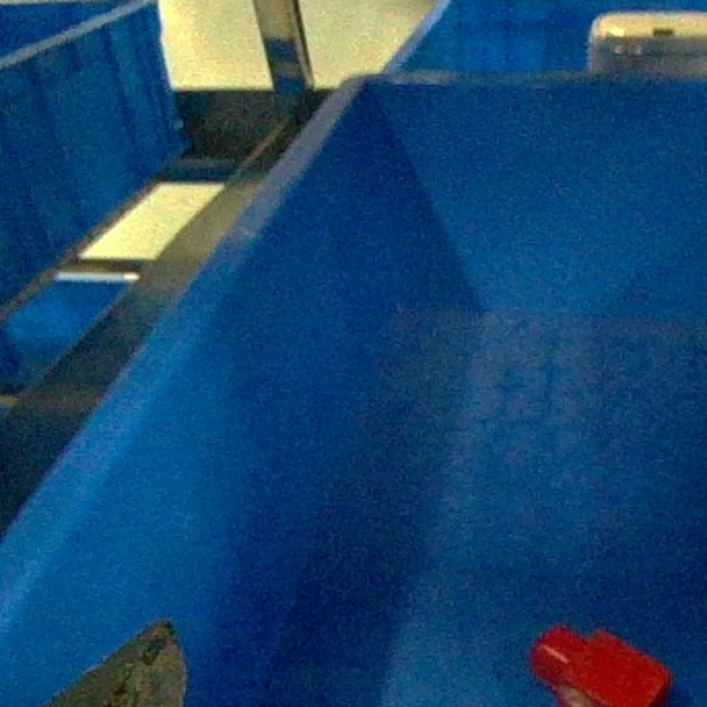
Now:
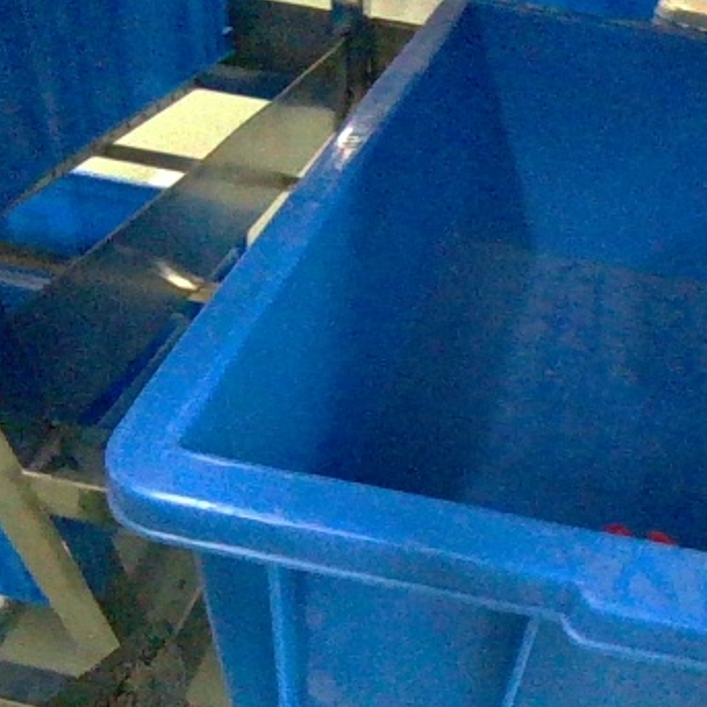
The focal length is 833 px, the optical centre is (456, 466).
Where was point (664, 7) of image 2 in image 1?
[596, 34]
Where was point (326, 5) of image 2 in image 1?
[267, 82]
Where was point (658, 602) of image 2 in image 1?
out of view
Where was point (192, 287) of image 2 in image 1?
hidden
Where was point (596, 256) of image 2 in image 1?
[548, 309]
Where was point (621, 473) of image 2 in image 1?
[580, 550]
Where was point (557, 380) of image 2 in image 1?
[510, 454]
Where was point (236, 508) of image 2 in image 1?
out of view
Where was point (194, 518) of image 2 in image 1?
out of view
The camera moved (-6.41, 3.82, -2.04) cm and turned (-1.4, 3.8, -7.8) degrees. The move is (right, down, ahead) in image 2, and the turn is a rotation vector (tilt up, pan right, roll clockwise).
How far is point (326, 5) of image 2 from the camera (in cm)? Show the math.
In image 1: (267, 82)
Lens distortion: small
Without the rotation = (267, 82) rotated by (1.4, -3.8, 7.8) degrees = (263, 24)
Shift in x = 263 - 326 = -63 px
Pixels from centre = 263 - 456 = -193 px
Depth = (focal length * move right - pixels from centre * move ahead) / shift = (833 * (-6.41) - (-193) * (-2.04)) / (-63) = (-5339.53 - 393.72) / (-63) = -5733.25 / (-63) = 91.0 cm
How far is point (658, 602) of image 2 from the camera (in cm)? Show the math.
In image 1: out of view, so can't triangulate
Depth: about 17.9 cm
